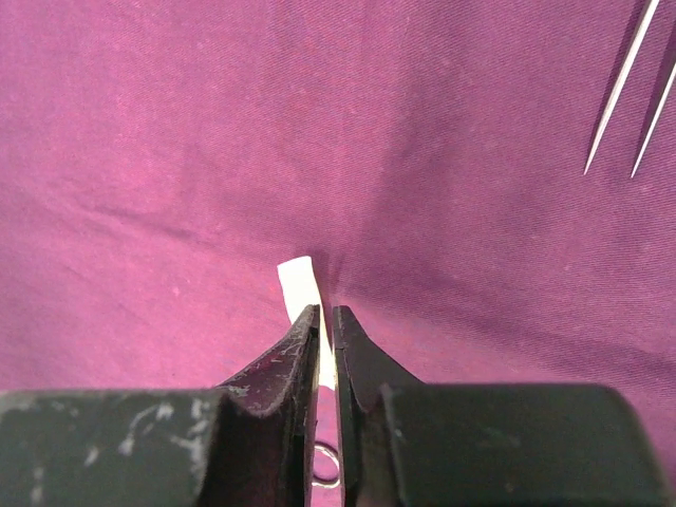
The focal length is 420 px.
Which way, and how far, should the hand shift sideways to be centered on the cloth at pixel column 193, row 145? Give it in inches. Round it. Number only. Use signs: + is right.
-2

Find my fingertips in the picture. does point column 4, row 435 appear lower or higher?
lower

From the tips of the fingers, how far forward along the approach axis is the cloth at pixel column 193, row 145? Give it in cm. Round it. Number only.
6

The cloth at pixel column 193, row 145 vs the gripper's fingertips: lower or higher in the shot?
higher

